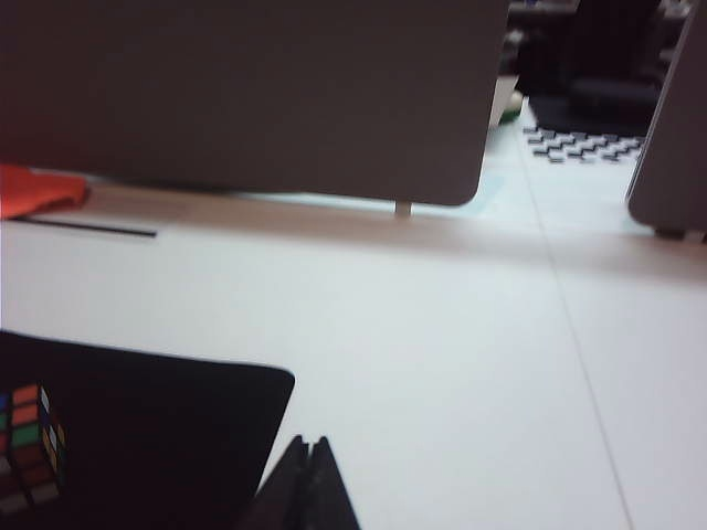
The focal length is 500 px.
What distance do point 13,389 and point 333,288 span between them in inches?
12.62

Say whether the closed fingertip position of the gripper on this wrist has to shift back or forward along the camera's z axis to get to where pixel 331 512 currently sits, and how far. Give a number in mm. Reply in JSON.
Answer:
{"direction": "back", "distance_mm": 18}

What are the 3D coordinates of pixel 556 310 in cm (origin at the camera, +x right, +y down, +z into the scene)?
(22.2, 5.4, 56.9)

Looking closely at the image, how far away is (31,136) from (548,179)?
853 mm

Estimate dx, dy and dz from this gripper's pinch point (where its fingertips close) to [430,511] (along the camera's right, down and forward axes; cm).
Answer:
(5.9, 14.0, 26.5)

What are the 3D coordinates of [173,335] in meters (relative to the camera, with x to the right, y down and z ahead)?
(-0.189, 0.073, 0.513)

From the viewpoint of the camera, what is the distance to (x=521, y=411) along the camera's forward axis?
1.450 ft

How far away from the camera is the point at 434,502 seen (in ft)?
1.202

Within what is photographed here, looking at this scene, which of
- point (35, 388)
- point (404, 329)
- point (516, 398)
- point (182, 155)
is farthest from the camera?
point (182, 155)

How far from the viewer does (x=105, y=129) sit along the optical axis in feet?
2.470

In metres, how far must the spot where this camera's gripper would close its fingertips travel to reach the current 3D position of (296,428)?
0.340

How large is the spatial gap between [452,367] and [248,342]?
0.204 m

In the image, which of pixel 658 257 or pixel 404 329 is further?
pixel 658 257

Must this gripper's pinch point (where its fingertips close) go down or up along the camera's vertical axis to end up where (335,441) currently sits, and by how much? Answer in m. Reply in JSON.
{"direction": "down", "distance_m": 0.107}

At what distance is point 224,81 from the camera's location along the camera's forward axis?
26.74 inches

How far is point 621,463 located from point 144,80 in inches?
28.17

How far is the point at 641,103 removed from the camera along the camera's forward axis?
113.1cm

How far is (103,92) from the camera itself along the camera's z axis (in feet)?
2.351

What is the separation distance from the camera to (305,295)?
1.892ft

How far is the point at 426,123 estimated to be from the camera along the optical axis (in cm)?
66.7

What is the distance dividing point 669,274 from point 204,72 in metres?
0.661

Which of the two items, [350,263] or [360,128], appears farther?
[360,128]

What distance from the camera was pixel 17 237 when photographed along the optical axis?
66.3 centimetres

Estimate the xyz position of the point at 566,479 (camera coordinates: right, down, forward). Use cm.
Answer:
(15.8, 16.5, 38.6)

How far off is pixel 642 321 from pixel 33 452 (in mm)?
576

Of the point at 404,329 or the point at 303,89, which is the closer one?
the point at 404,329

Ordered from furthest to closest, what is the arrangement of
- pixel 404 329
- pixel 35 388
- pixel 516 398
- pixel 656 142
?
pixel 656 142, pixel 404 329, pixel 516 398, pixel 35 388
